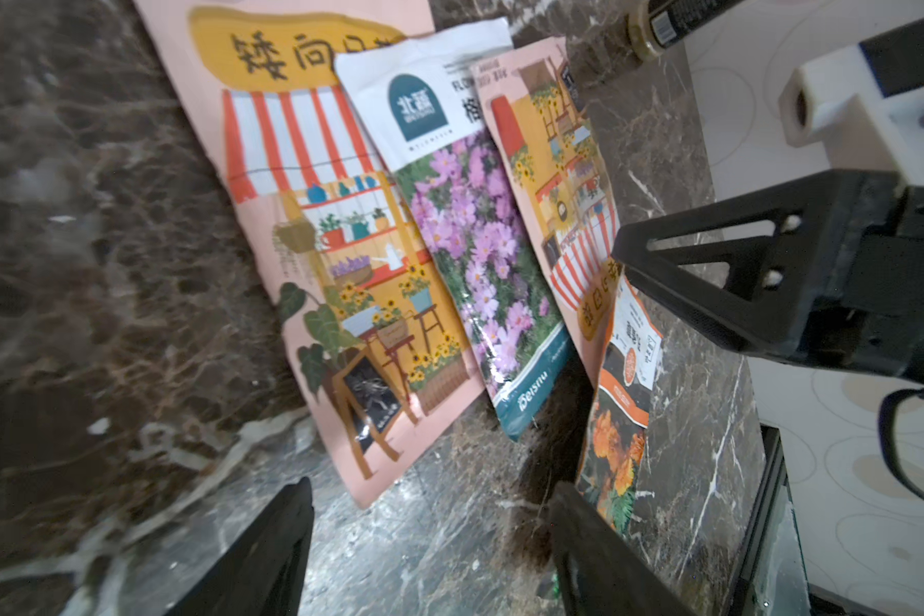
If the gripper always grabs whichever remaining object is closest to the camera, would it grab the orange marigold packet at (621, 416) earlier than the peach shop-front packet at (322, 267)?
=> no
Were the photo printed and hung upside down on a wall, which of the peach shop-front packet at (322, 267) or the orange marigold packet at (621, 416) would be seen nearer the floor?
=> the peach shop-front packet
Sweeping the orange marigold packet at (621, 416) farther from the purple flower packet at (471, 255): fingers go on which side of the orange marigold packet at (621, 416), left or right, in the camera view?
=> left
For someone behind the camera facing the same way, is the orange marigold packet at (621, 416) on their left-hand side?
=> no
Is the peach shop-front packet at (322, 267) the wrong answer to 'which is more to the right in this image, the peach shop-front packet at (322, 267) or the purple flower packet at (471, 255)?'
=> yes
Is the peach shop-front packet at (322, 267) farther from the right or left edge of the photo?
=> right
